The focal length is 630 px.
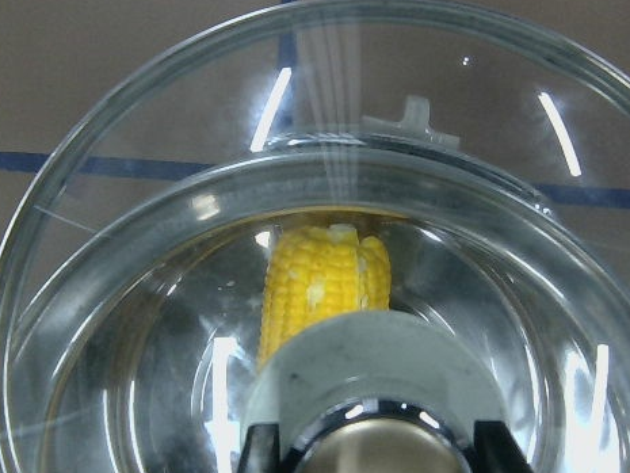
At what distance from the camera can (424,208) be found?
20.4cm

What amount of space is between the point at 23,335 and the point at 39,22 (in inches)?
7.74

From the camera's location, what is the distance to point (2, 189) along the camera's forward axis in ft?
1.101

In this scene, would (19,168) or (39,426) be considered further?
(19,168)

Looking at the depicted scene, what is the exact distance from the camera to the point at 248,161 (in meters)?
0.206

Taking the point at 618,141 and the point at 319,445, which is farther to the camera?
the point at 618,141

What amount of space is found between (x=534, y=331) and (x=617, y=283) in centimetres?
7.4

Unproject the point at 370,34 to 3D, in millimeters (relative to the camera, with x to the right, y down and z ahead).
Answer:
(29, -105, 325)

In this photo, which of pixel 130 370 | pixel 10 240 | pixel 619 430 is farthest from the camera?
pixel 130 370

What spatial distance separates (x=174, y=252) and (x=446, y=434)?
116 millimetres

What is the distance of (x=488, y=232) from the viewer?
206 millimetres

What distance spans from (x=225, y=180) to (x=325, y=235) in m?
0.054

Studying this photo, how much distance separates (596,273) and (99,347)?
172mm

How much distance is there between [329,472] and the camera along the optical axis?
13.4cm

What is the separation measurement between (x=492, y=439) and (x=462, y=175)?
8.8cm

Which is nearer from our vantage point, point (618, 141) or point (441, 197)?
point (441, 197)

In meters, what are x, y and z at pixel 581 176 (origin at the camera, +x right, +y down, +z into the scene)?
(0.139, -0.031, 0.324)

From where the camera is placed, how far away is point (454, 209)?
0.203 m

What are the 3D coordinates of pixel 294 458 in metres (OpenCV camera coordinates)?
(-0.004, 0.048, 0.136)

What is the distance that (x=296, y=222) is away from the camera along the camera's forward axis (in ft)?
0.816

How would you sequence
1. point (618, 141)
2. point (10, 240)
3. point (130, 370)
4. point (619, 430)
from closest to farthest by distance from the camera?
1. point (10, 240)
2. point (619, 430)
3. point (130, 370)
4. point (618, 141)

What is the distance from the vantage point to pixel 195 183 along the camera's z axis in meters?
0.207

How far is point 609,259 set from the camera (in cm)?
32.7
